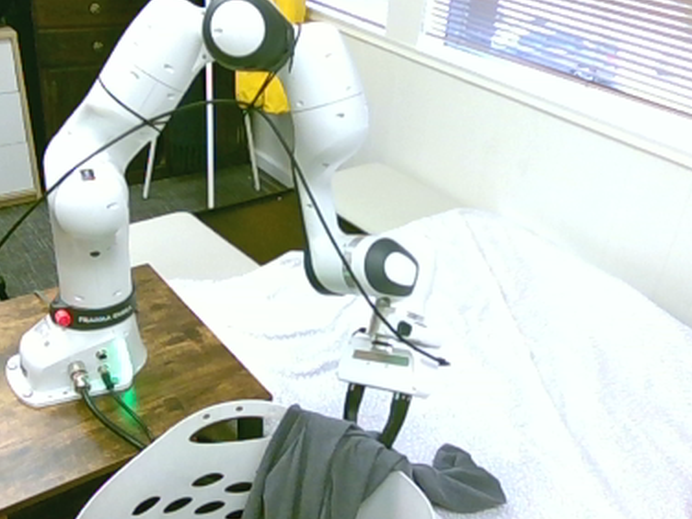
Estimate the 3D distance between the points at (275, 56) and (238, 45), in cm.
5.2
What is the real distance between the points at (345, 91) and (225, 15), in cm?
18.9
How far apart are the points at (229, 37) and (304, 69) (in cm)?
11.7
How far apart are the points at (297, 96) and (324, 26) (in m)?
0.102
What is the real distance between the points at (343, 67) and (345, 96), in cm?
4.0
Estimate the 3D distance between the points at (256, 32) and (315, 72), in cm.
10.4
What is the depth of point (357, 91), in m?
1.016
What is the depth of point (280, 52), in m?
0.949
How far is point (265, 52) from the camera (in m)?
0.933
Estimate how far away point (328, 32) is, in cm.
99.0
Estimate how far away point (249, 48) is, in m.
0.923
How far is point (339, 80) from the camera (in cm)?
99.3
